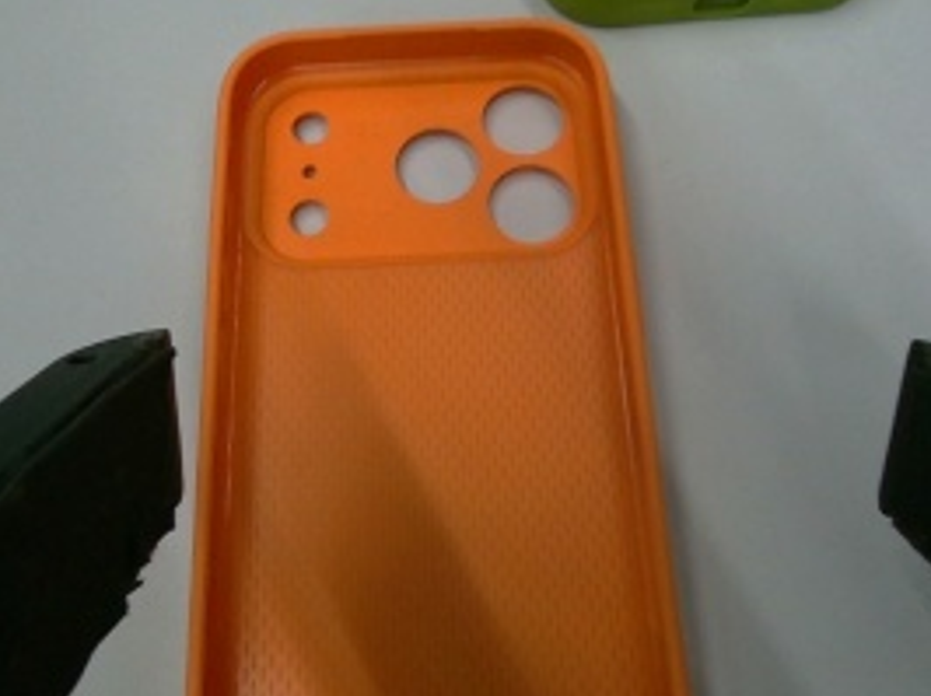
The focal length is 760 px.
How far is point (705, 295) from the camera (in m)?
0.144
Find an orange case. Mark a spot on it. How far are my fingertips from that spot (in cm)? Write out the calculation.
Where the fingertips would meet: at (515, 348), depth ≈ 11.2 cm
Orange case: at (432, 568), depth ≈ 12.7 cm
Forward = object depth - fingertip depth = 12.7 - 11.2 = 1.5 cm
Right of the fingertips ≈ -1.3 cm
Down from the fingertips ≈ 3.8 cm
Straight-line distance = √(forward² + right² + down²) = √(1.5² + (-1.3)² + 3.8²) = 4.3 cm
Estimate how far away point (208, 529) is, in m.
0.126
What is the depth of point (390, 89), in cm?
15.9
